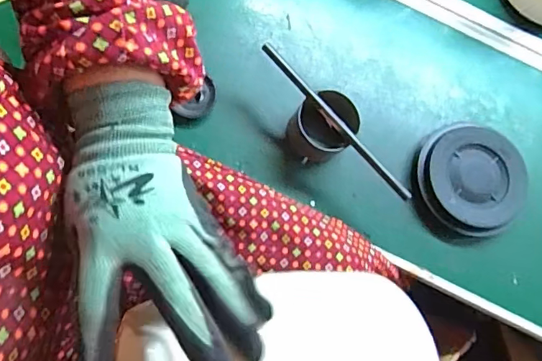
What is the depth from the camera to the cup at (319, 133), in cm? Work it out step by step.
Opposite edges: (285, 127), (359, 127)
True size across the line of sight ≈ 8.9 cm
Size in pixels = 359 − 285 = 74 px
Focal length ≈ 470 px
Distance = focal length × true size / size in pixels = 470 × 8.9 / 74 = 56.5 cm
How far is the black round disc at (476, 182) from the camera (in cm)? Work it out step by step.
Opposite edges: (411, 182), (528, 182)
True size across the line of sight ≈ 14.5 cm
Size in pixels = 528 − 411 = 117 px
Distance = focal length × true size / size in pixels = 470 × 14.5 / 117 = 58.2 cm
